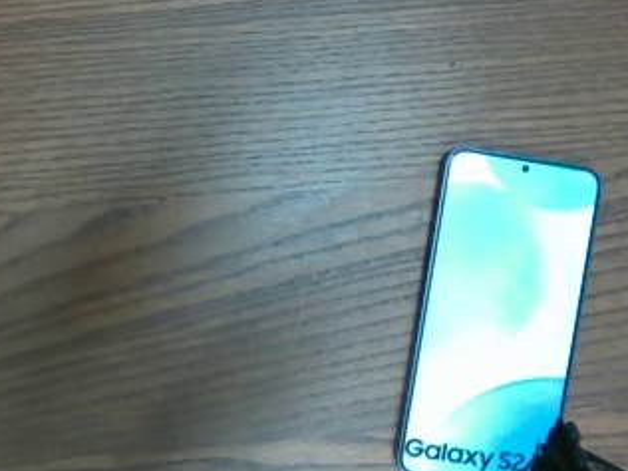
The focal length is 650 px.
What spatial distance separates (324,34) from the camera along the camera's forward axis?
311 millimetres

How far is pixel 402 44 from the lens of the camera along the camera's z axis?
317mm

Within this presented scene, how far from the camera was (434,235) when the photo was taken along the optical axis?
31.5 centimetres

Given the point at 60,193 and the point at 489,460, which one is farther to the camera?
the point at 489,460

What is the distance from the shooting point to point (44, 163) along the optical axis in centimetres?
29.1

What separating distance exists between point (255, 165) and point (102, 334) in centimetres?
10.8

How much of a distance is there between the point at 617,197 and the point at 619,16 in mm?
87

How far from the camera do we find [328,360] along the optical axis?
31.4 cm

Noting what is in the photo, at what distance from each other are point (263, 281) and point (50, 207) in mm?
107

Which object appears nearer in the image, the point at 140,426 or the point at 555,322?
the point at 140,426

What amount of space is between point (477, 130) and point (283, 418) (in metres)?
0.17

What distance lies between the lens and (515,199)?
31.8 cm

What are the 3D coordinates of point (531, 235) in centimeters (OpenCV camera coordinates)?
(10.1, 0.0, 31.9)

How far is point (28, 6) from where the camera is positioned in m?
0.29

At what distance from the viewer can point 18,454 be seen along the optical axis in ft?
0.96

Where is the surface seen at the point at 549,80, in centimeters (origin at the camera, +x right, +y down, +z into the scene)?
(11.2, -7.5, 32.8)

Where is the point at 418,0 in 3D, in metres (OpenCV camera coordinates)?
(0.049, -0.112, 0.318)

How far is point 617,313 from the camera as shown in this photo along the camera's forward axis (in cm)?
33.6

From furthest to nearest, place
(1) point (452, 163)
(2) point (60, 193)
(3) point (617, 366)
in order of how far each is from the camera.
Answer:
(3) point (617, 366), (1) point (452, 163), (2) point (60, 193)

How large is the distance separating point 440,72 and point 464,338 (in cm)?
12.7

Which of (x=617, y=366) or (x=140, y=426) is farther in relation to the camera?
(x=617, y=366)

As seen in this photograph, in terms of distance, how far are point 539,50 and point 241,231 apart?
16.8 centimetres

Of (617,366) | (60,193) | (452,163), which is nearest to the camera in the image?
(60,193)
